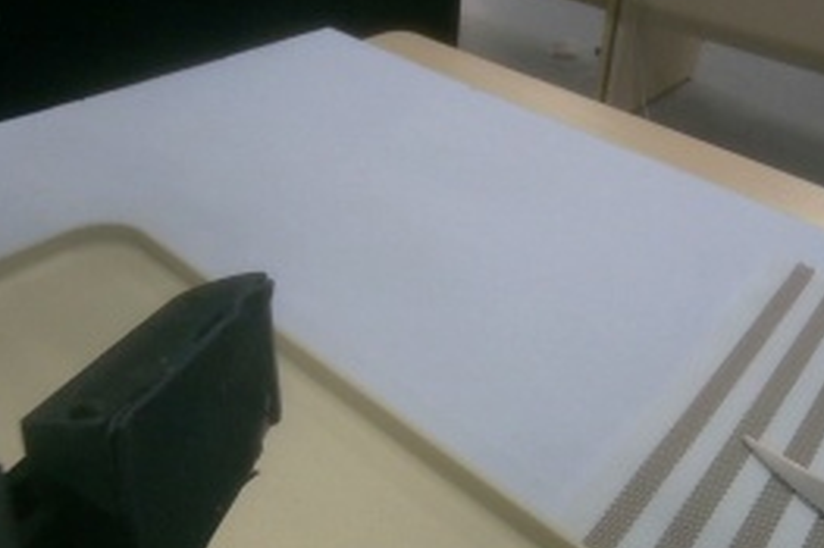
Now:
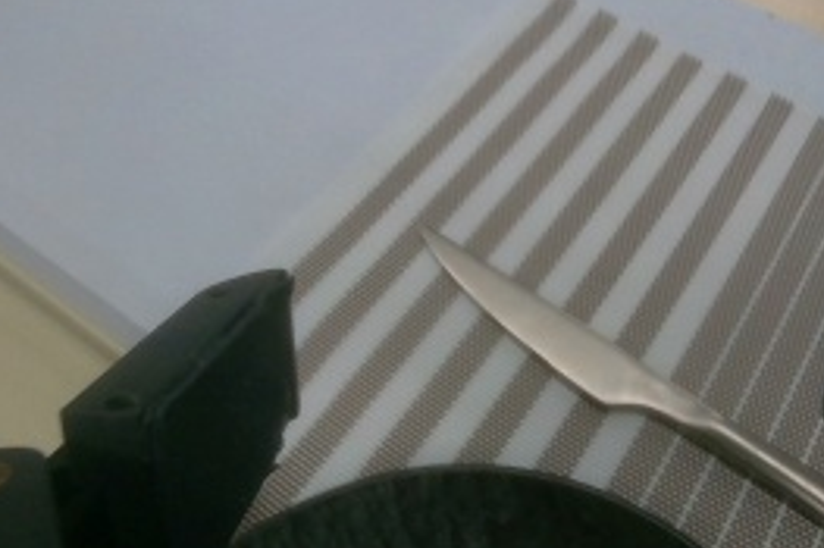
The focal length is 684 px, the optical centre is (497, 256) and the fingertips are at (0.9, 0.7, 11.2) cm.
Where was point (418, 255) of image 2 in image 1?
[747, 460]
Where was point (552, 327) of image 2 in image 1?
out of view
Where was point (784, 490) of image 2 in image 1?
out of view
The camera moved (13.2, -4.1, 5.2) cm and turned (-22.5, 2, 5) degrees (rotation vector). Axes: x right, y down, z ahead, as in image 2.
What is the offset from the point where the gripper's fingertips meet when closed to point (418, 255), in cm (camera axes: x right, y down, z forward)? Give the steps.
Match in image 1: (747, 460)
Lens distortion: small
Corrected for the turn = (747, 460) rotated by (22.5, -2, -5) degrees = (717, 164)
Parallax in x = 717 − 418 = 299 px
Pixels from centre = 717 − 497 = 220 px
Depth = (focal length × move right − pixels from centre × move ahead) / parallax = (684 × 13.2 − 220 × 5.2) / 299 = (9028.8 − 1144) / 299 = 7884.8 / 299 = 26.4 cm
Right of the camera = (x − centre x) × depth / focal length = (418 − 497) × 26.4 / 684 = -3.0 cm
Down from the camera = (y − centre y) × depth / focal length = (255 − 256) × 26.4 / 684 = 0.0 cm
From the fingertips = (right, down, depth) − fingertips = (-3.0, 0.0, 26.4) − (0.9, 0.7, 11.2) = (-3.9, -0.7, 15.2) cm
Between the fingers? no
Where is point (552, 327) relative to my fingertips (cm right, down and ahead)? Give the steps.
Match in image 1: out of view, so can't triangulate
Estimated depth ≈ 24.7 cm
Right of the camera = (x − centre x) × depth / focal length = (552 − 497) × 24.7 / 684 = 2.0 cm
Down from the camera = (y − centre y) × depth / focal length = (327 − 256) × 24.7 / 684 = 2.6 cm
From the fingertips = (right, down, depth) − fingertips = (2.0, 2.6, 24.7) − (0.9, 0.7, 11.2) = (1.1, 1.9, 13.5) cm
Between the fingers? no
